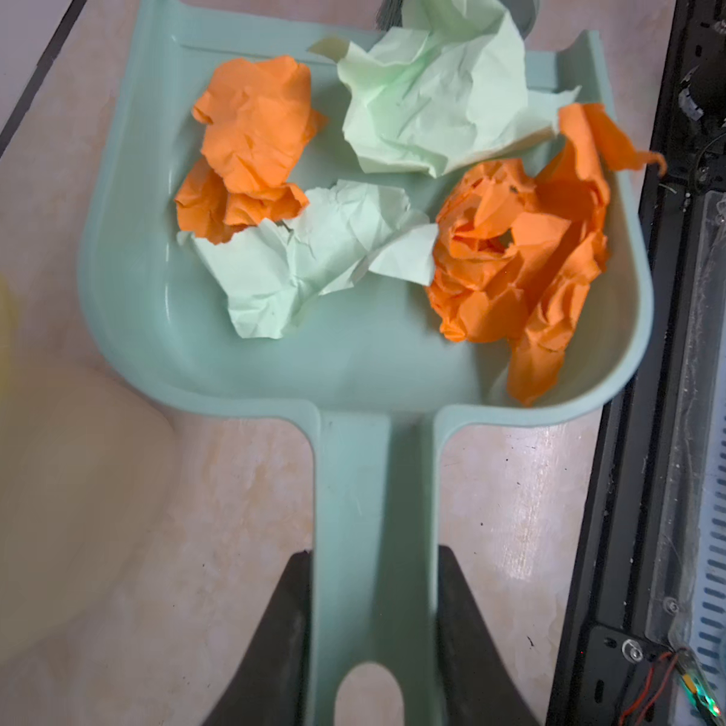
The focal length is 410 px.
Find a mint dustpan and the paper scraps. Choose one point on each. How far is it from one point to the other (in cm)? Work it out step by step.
Mint dustpan: pixel (342, 365), depth ≈ 12.7 cm
Paper scraps: pixel (512, 270), depth ≈ 12.5 cm
Offset across the image ≈ 5.9 cm
Depth offset = 12.7 - 12.5 = 0.2 cm
Total distance = √(offset across the image² + depth offset²) = √(5.9² + 0.2²) = 5.9 cm
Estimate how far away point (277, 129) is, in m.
0.131
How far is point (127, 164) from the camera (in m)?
0.111
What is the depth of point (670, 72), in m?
0.461
